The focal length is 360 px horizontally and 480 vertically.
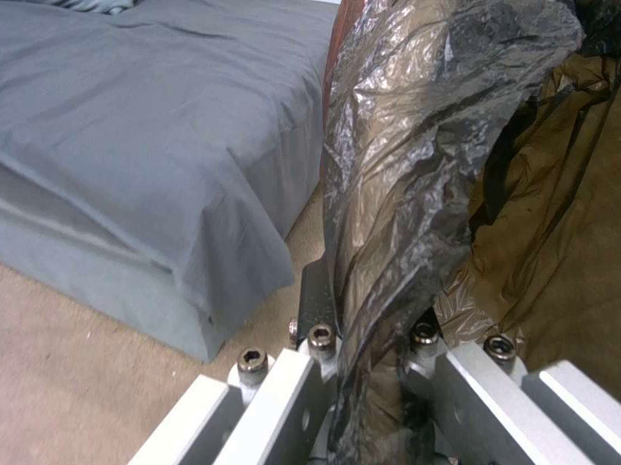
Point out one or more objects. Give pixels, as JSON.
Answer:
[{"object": "crinkled liner", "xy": [430, 102]}]

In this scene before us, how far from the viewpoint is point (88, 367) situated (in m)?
0.62

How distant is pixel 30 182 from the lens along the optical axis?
0.51 m

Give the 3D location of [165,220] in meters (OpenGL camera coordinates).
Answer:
(-0.174, 0.011, -0.446)

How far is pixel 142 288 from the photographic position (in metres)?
0.58

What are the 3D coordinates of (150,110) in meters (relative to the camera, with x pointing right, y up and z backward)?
(-0.235, 0.134, -0.539)

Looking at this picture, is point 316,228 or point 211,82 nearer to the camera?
point 211,82

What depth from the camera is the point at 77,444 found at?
0.54m

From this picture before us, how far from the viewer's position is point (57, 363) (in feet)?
2.04

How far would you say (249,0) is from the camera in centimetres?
92.7

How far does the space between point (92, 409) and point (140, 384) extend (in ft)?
0.23

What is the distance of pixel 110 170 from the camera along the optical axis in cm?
46.2

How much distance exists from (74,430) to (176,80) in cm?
43.1

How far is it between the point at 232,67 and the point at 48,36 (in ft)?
1.33

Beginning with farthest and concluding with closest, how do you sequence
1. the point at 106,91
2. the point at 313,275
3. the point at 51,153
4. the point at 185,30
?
1. the point at 185,30
2. the point at 106,91
3. the point at 51,153
4. the point at 313,275

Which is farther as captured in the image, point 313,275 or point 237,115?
point 237,115

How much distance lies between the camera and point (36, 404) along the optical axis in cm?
57.8

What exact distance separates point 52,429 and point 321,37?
0.69 m
